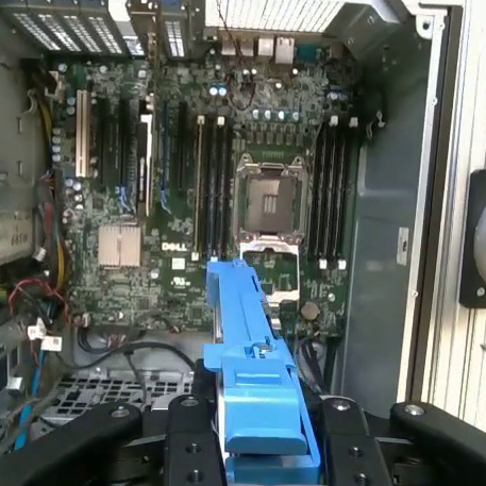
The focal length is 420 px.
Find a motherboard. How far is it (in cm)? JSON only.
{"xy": [190, 164], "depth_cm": 44.5}
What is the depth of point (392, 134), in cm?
37.5
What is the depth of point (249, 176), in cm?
44.6
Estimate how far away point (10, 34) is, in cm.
35.2
